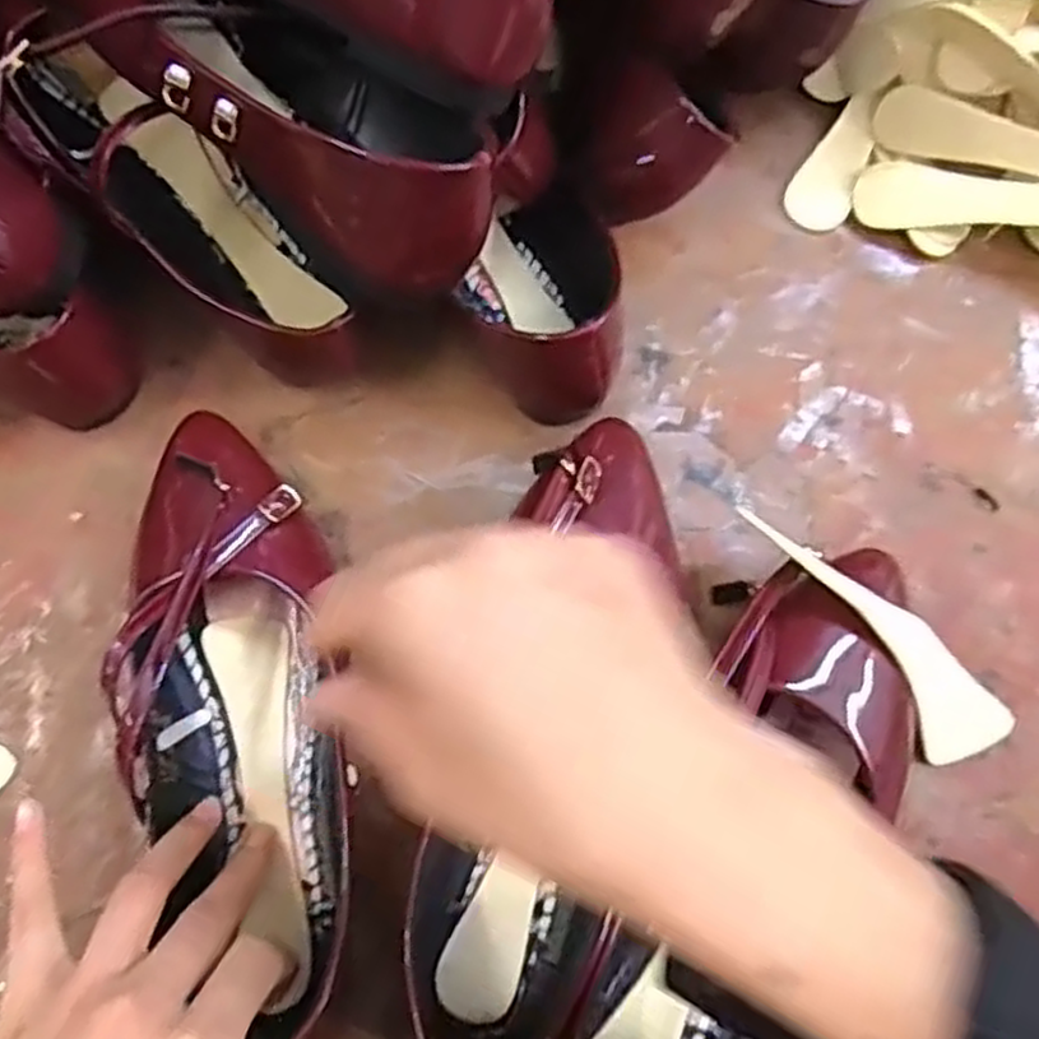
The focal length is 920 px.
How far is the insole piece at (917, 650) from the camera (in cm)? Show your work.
Opposite edges: (740, 506), (982, 753)
Physical span: about 13.4 cm
Span in pixels = sqrt((982 - 740)^2 + (753 - 506)^2) = 346 px
Distance from the camera = focal length * physical span / span in pixels = 920 * 13.4 / 346 = 35.6 cm
